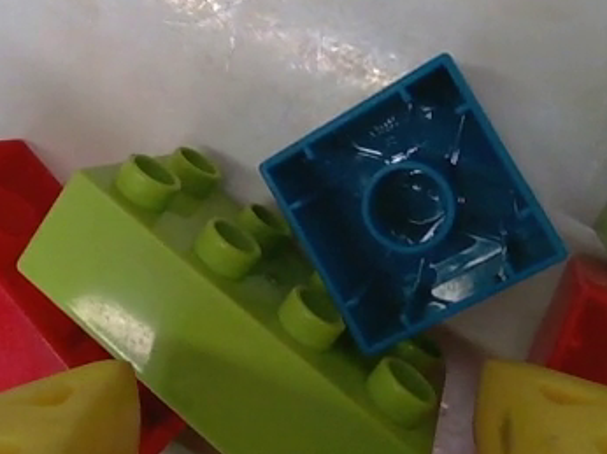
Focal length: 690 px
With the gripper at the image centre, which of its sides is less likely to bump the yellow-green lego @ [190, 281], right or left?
Right.
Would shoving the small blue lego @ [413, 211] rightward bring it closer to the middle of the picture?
No.
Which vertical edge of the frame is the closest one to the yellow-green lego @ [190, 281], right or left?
Left.
